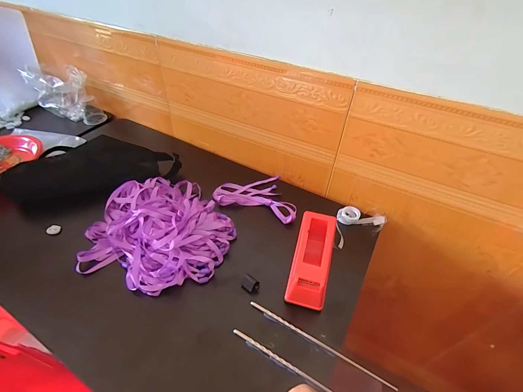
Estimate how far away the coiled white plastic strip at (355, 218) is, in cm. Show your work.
Edge pixels: (336, 245), (385, 222)
True size ≈ 11.1 cm
Size in pixels = sqrt((385 - 336)^2 + (245 - 222)^2) = 54 px
Focal length ≈ 270 px
Distance from the camera = focal length * true size / size in pixels = 270 * 11.1 / 54 = 55.5 cm
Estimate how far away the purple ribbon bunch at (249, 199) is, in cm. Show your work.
Edge pixels: (215, 189), (296, 213)
True size ≈ 19.0 cm
Size in pixels = sqrt((296 - 215)^2 + (213 - 189)^2) = 84 px
Distance from the camera = focal length * true size / size in pixels = 270 * 19.0 / 84 = 61.1 cm
